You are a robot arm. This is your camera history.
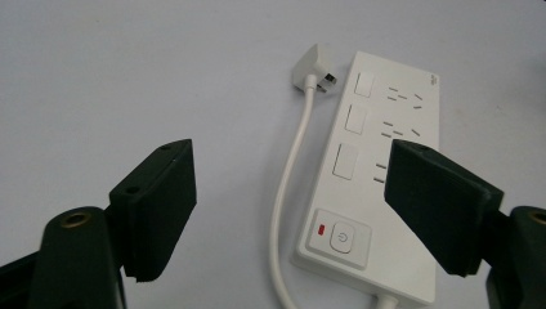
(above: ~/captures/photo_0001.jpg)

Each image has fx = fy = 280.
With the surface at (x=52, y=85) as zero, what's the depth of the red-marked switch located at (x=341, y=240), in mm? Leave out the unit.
-76
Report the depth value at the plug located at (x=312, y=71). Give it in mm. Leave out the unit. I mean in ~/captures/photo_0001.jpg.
249
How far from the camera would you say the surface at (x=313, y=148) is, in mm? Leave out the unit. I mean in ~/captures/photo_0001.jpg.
239
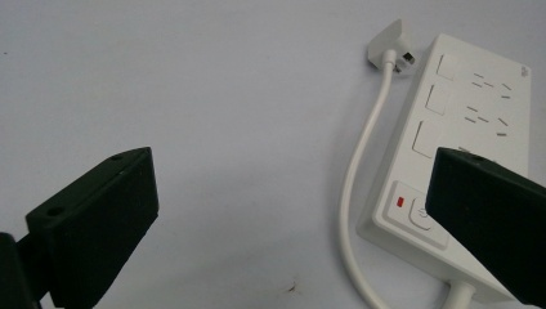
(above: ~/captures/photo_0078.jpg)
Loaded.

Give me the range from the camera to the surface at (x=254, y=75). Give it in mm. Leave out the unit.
240
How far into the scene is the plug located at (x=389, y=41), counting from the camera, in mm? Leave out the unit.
240
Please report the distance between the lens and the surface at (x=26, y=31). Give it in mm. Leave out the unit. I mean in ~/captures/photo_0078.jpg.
237
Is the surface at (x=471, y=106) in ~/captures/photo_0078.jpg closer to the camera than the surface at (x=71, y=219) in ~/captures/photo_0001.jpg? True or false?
false
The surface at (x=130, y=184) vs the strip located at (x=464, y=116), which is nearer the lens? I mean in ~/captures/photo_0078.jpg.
surface at (x=130, y=184)
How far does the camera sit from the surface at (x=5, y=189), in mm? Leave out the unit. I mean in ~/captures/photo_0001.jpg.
196
